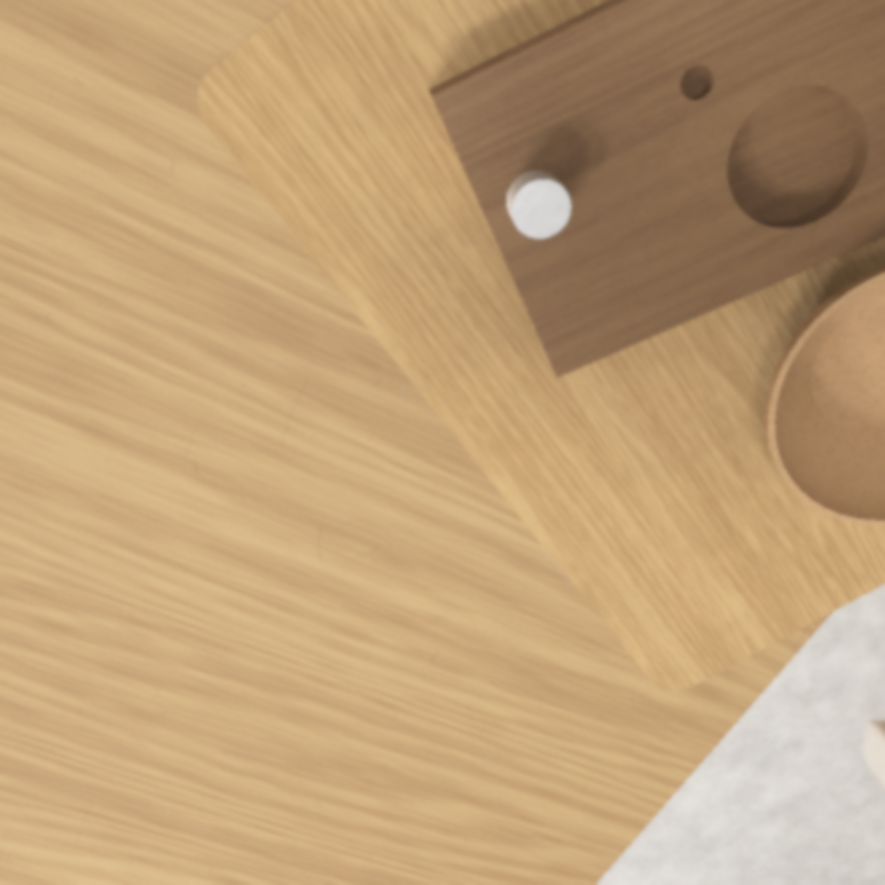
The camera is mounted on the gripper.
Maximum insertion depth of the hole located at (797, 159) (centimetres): 1cm
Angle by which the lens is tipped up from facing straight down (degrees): 29 degrees
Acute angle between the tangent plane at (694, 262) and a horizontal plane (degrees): 0 degrees
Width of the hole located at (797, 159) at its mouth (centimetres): 5cm
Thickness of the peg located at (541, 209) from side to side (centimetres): 2cm
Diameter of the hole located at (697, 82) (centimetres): 1cm
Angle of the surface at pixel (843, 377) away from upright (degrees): 90 degrees
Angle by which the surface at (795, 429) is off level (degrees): 41 degrees
